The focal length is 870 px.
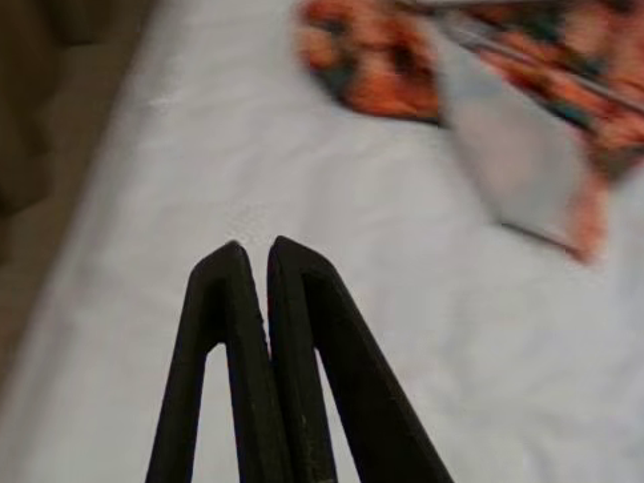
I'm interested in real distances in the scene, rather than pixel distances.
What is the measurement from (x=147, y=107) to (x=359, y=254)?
29.4cm

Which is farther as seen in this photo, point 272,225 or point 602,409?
point 272,225

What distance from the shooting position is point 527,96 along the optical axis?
0.803 m

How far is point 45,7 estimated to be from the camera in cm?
175.5

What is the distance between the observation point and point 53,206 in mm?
1752

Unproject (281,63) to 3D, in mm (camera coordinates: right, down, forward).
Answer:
(-45, -182, 910)

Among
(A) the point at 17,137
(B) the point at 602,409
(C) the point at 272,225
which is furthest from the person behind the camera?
(A) the point at 17,137

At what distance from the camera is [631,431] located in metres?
0.637

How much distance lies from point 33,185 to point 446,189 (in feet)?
4.024

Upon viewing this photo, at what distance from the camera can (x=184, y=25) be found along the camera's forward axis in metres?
0.968

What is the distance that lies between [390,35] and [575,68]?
0.167 meters

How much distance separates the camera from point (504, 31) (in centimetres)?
87.0

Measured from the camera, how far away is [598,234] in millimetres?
734

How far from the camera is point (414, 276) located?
2.410ft

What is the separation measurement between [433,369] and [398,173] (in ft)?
0.664

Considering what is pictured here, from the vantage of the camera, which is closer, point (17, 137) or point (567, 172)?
point (567, 172)

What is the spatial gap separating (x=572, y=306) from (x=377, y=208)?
0.600ft

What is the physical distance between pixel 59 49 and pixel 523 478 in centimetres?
152.8

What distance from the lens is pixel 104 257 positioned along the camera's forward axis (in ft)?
2.559

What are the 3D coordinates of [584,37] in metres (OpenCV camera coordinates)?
(0.232, -0.181, 0.842)

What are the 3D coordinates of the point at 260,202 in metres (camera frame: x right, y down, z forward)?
(-0.059, -0.034, 0.799)

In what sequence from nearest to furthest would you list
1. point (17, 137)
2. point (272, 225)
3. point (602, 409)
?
point (602, 409) < point (272, 225) < point (17, 137)
